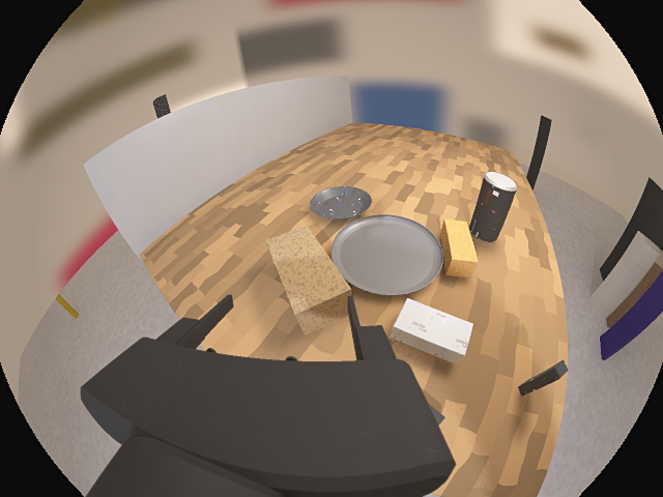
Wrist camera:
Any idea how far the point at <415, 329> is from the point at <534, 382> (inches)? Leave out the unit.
6.7
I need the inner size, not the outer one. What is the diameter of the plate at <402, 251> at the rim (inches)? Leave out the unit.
7.3
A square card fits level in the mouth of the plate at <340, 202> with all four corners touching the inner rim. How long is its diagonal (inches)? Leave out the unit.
5.2
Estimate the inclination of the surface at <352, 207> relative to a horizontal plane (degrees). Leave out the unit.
1
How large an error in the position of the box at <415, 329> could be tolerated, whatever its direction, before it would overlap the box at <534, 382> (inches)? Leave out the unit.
4.0
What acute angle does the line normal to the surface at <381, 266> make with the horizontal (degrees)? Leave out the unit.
90
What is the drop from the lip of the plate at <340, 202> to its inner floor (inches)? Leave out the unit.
0.6
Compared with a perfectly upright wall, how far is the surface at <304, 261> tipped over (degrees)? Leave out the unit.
90
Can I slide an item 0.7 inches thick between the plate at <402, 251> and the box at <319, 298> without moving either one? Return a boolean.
false
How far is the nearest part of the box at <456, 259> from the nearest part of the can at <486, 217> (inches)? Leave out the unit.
1.0
